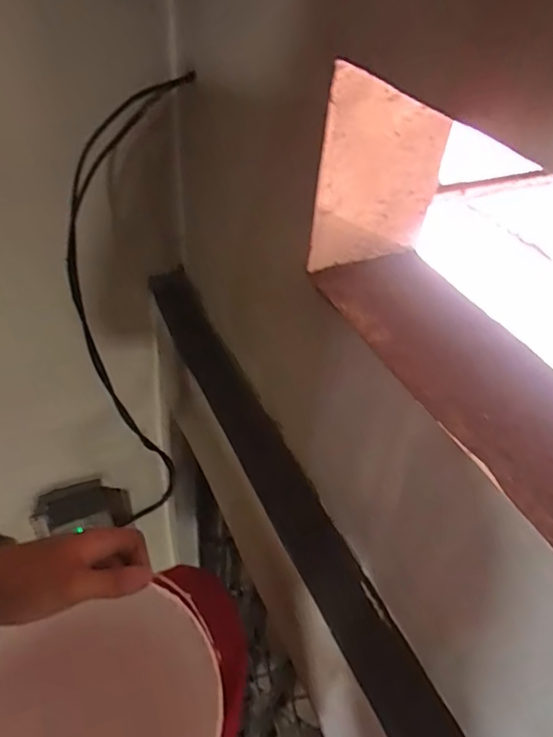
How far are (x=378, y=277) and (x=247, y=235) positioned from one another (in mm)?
439

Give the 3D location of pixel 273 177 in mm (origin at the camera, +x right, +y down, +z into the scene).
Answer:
(-5, -306, 862)

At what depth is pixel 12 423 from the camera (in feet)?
3.362

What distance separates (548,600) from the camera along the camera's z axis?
352 mm

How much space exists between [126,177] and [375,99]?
43.4 cm

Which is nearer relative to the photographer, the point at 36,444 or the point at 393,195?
the point at 393,195

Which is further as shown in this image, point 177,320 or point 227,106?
point 177,320

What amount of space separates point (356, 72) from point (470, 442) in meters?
0.299

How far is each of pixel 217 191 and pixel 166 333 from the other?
27.9cm

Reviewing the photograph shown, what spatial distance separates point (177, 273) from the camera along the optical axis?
944 mm

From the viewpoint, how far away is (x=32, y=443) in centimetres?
107.1

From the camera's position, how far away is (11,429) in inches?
40.70

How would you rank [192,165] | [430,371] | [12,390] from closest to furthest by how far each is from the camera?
[430,371]
[192,165]
[12,390]

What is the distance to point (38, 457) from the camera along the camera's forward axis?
1095mm

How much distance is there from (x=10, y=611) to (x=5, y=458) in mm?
800

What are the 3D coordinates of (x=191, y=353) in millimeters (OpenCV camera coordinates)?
(-160, -28, 1009)

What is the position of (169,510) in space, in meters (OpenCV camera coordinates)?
(-0.254, 0.337, 1.275)

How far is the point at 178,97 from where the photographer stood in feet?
2.247

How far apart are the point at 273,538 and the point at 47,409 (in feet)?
1.863

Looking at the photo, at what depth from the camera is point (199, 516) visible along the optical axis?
4.232 feet

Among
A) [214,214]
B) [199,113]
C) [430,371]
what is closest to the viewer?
[430,371]

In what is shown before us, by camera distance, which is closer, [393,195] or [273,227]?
[393,195]

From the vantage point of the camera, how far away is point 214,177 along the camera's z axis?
2.727 feet
